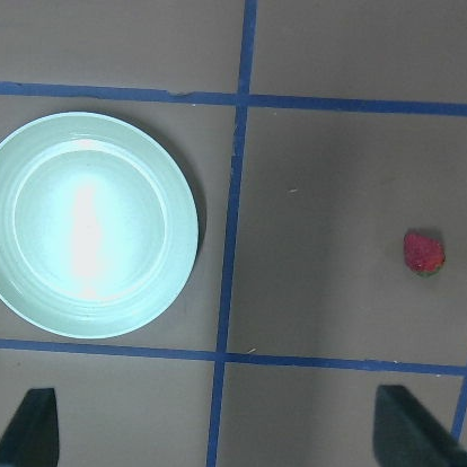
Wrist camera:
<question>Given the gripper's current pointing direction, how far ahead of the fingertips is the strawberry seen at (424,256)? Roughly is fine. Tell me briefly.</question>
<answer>Around 30 cm forward.</answer>
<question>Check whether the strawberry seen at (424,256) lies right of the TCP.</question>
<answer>Yes.</answer>
